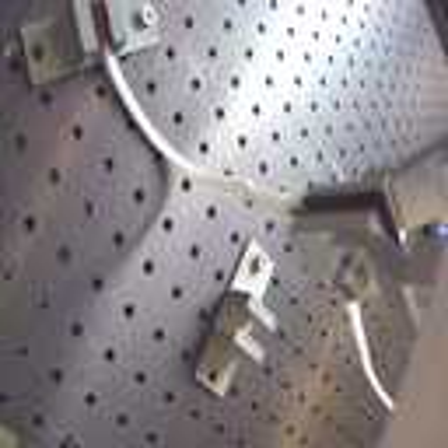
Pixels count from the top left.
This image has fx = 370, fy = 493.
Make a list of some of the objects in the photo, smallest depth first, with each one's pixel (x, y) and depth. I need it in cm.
- silver metal bracket: [57, 47], 19.0 cm
- metal screw: [148, 15], 22.1 cm
- silver metal bracket: [229, 341], 24.1 cm
- metal screw: [260, 264], 27.1 cm

